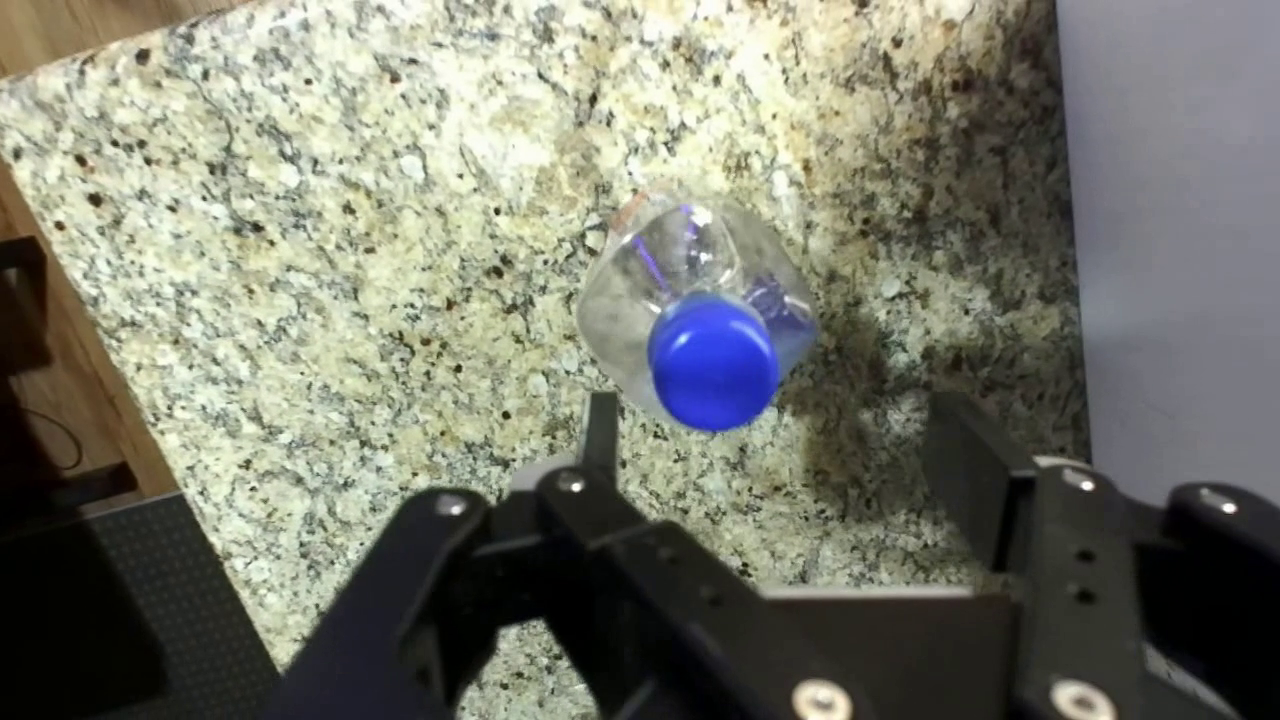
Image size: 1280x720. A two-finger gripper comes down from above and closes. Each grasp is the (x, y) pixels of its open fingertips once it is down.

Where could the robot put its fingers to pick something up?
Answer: [[591, 388], [825, 266]]

